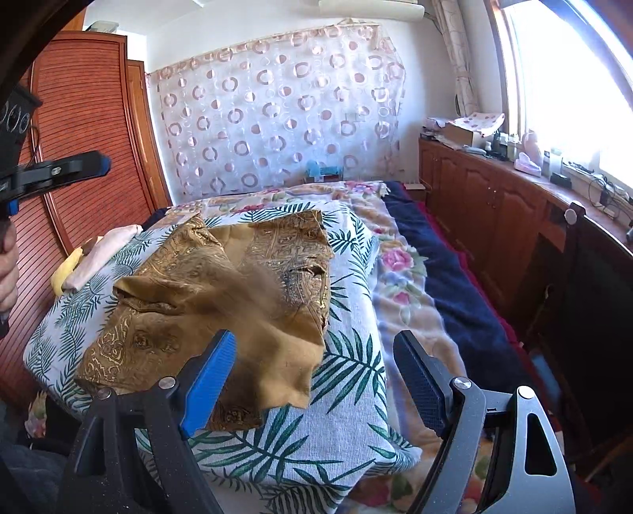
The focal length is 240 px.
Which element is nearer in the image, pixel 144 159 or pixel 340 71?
pixel 144 159

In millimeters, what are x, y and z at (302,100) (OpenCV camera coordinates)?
(-101, -1392, 1680)

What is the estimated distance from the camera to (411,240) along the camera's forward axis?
95.0 centimetres

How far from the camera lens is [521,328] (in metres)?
0.923

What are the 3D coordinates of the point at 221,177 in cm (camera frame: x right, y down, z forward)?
(-86.6, -84.7, 205.1)

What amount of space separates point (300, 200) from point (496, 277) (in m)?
1.221

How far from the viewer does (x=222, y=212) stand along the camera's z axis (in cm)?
133.5

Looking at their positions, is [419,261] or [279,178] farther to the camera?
[279,178]

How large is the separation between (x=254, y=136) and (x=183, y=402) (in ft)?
7.207

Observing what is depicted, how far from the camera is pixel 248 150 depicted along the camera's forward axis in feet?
6.304

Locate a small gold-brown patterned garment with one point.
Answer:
(222,301)

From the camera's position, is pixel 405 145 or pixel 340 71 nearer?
pixel 340 71

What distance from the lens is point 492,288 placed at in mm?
1159

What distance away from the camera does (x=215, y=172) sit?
79.44 inches

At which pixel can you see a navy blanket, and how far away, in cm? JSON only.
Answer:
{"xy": [455, 277], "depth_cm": 75.6}

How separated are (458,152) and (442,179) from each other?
0.317 meters

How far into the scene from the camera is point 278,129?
1830mm

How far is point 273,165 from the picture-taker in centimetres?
201.8

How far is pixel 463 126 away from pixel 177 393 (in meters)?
2.014
